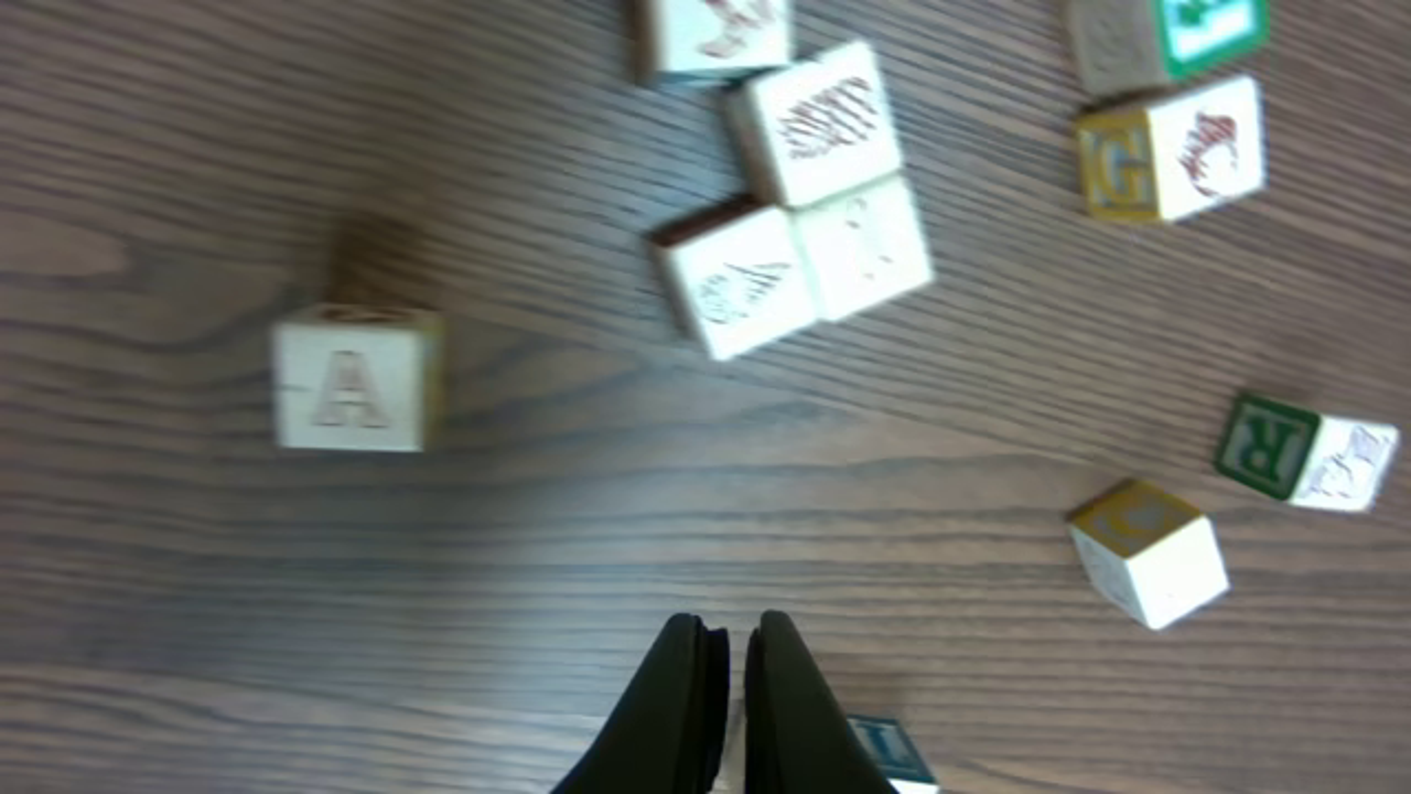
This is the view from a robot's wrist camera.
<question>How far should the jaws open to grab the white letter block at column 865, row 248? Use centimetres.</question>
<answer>3.0</answer>
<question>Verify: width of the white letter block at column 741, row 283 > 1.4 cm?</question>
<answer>Yes.</answer>
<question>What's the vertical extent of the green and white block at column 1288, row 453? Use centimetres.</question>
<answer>3.1</answer>
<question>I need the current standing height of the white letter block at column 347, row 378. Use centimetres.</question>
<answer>3.2</answer>
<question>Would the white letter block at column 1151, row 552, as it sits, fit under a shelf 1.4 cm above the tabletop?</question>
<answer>No.</answer>
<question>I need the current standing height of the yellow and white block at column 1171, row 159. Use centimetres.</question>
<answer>3.0</answer>
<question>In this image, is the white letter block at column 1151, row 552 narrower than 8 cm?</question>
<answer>Yes.</answer>
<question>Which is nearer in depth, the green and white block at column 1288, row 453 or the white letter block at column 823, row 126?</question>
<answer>white letter block</answer>
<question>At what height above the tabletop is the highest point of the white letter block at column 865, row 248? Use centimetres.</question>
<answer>3.1</answer>
